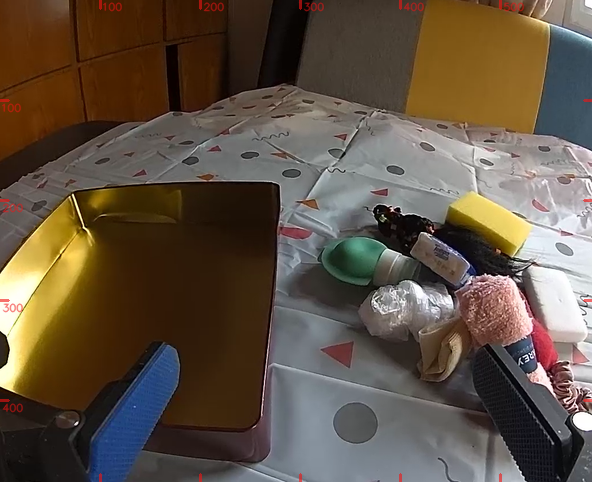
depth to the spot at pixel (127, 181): 0.510 metres
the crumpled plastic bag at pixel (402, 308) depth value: 0.257 metres
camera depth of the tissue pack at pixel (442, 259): 0.282 metres
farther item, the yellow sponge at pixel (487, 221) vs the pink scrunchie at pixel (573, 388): the yellow sponge
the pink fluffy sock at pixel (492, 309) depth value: 0.215 metres
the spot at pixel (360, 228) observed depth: 0.408 metres
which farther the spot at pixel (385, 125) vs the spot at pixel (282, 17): the spot at pixel (282, 17)
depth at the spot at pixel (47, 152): 0.675 metres
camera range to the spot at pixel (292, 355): 0.266 metres
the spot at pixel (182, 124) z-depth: 0.735 metres
